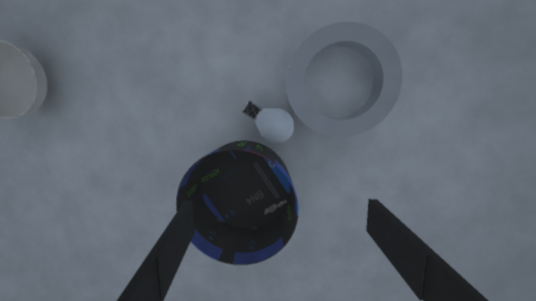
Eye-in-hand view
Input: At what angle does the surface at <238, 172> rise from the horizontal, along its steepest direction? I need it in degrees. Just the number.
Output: 0
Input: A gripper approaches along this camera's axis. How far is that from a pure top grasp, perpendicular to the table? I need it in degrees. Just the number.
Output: 13
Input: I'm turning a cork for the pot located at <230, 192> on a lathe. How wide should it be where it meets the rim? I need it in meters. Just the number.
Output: 0.11
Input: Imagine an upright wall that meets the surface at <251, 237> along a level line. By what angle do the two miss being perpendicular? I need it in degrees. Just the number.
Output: 86
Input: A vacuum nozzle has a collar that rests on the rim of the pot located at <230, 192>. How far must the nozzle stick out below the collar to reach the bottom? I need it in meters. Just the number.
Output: 0.06
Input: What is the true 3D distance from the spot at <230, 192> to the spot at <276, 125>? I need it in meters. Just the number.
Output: 0.11
